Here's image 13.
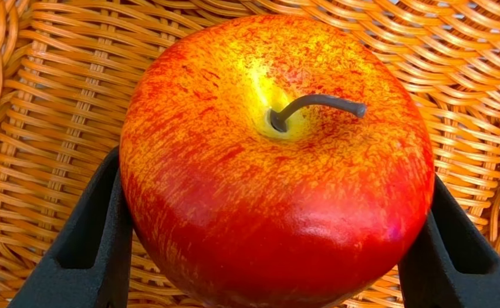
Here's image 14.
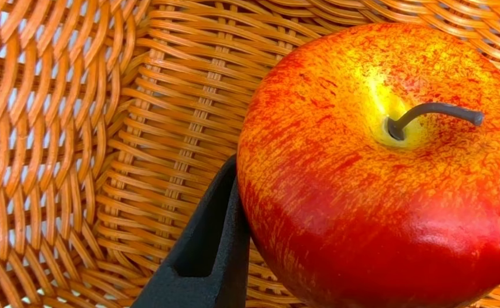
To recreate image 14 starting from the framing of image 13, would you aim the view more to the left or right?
Left.
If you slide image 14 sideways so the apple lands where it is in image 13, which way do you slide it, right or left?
Left.
